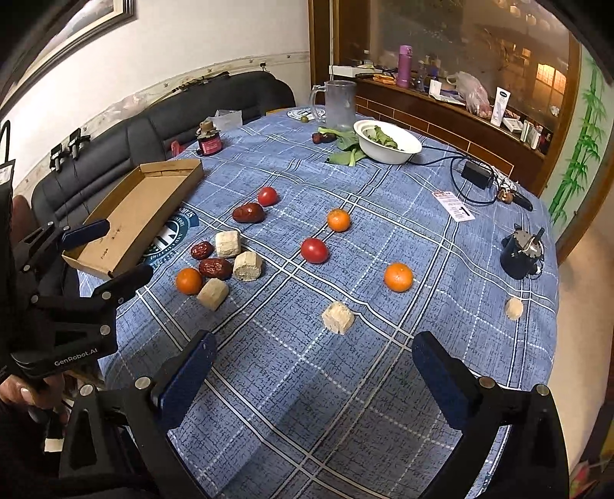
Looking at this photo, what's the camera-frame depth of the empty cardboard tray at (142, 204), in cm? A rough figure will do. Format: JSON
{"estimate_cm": 39}
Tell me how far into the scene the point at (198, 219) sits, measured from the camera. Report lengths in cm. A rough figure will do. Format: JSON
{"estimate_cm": 35}
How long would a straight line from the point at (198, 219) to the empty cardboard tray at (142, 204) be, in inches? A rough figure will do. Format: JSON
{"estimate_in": 7}
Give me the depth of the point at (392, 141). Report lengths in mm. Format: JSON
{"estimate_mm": 445}
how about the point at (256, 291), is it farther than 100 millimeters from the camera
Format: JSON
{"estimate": true}
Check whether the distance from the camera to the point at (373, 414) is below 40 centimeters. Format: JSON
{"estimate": true}
